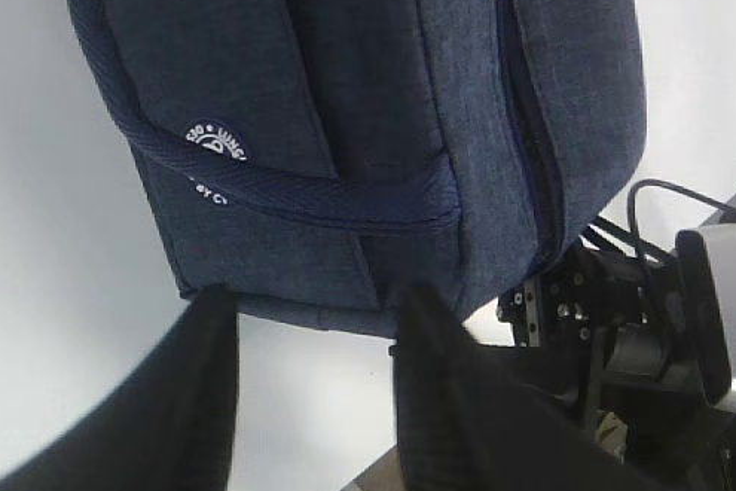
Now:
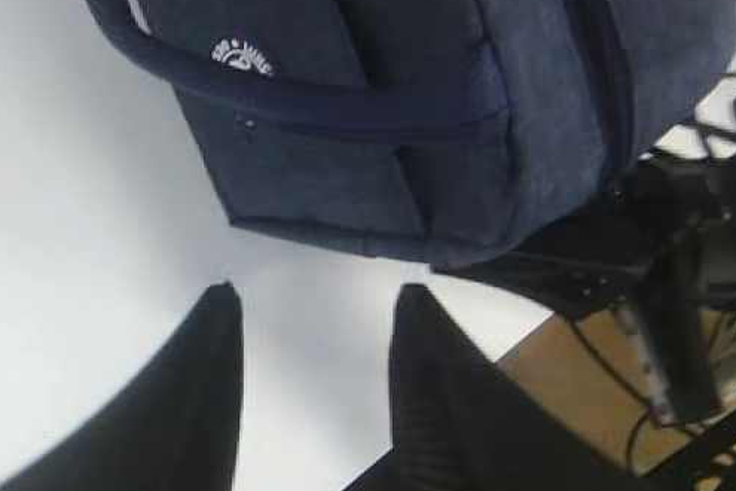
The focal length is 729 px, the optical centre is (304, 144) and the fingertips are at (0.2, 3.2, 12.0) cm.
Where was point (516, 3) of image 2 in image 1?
[469, 117]
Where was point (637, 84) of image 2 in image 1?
[566, 188]
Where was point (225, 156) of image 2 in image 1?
[186, 230]
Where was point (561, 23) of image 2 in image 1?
[505, 133]
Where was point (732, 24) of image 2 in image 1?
[639, 138]
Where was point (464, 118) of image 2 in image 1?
[423, 215]
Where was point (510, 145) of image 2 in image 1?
[460, 238]
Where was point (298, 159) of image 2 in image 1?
[263, 238]
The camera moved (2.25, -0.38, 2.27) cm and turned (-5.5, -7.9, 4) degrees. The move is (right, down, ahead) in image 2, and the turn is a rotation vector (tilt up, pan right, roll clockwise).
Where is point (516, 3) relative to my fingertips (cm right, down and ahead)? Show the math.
Same point in image 1: (469, 117)
Lens distortion: small
With the camera's turn undone = (469, 117) rotated by (5.5, 7.9, -4) degrees = (576, 28)
Parallax in x = 576 - 516 = 60 px
Pixels from centre = 576 - 304 = 272 px
Depth = (focal length * move right - pixels from centre * move ahead) / parallax = (729 * 2.25 - 272 * 2.27) / 60 = (1640.25 - 617.44) / 60 = 1022.81 / 60 = 17.0 cm
Right of the camera = (x - centre x) * depth / focal length = (516 - 304) * 17.0 / 729 = 4.9 cm
Down from the camera = (y - centre y) * depth / focal length = (3 - 144) * 17.0 / 729 = -3.3 cm
Offset = (right, down, depth) - fingertips = (4.9, -3.3, 17.0) - (0.2, 3.2, 12.0) = (4.7, -6.5, 5.0) cm
If I closed now, would that point be between the fingertips? no
